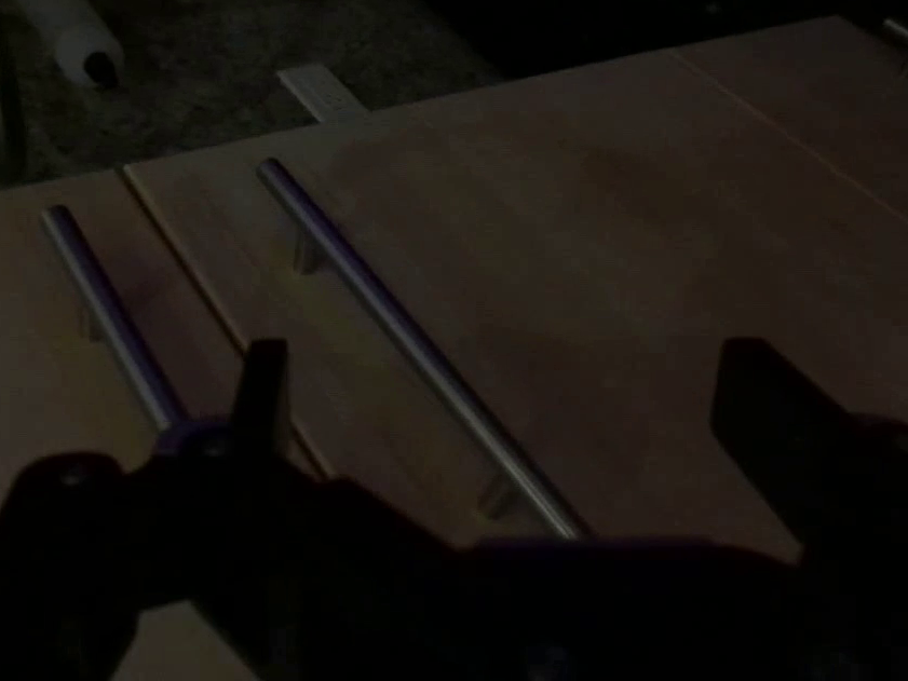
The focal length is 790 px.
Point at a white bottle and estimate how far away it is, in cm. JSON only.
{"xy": [89, 53], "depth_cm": 77.0}
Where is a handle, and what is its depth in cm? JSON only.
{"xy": [319, 231], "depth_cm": 31.1}
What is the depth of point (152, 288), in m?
0.31
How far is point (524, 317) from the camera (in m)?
0.35
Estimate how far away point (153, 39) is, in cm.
95.4
